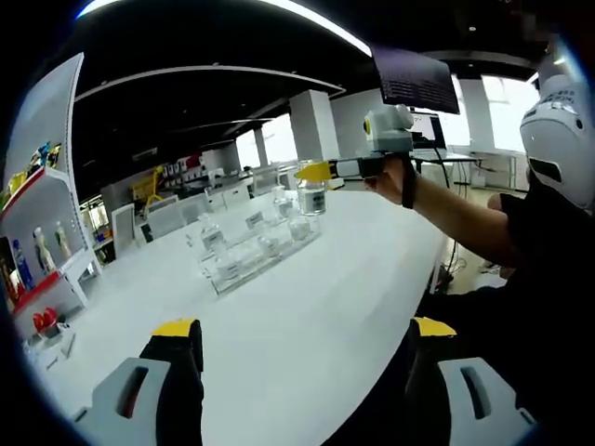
Query: Farther one, pixel x=292, y=96 or the long white table seen at x=307, y=325? Reply in plain English.
Result: Pixel x=292, y=96.
Query: When you look at this photo, can you tell me which of the two, pixel x=374, y=98 or pixel x=320, y=288, is positioned farther away from the camera that took it? Reply in plain English.
Result: Pixel x=374, y=98 is further away.
Query: I want to know how far pixel x=305, y=145 is from the camera. Reply in plain English.
Result: Close to 4.6m.
Query: how far is pixel x=363, y=70 from the long white table seen at x=307, y=325 in real life
Reply in plain English.
Result: I'd say 4.9m.
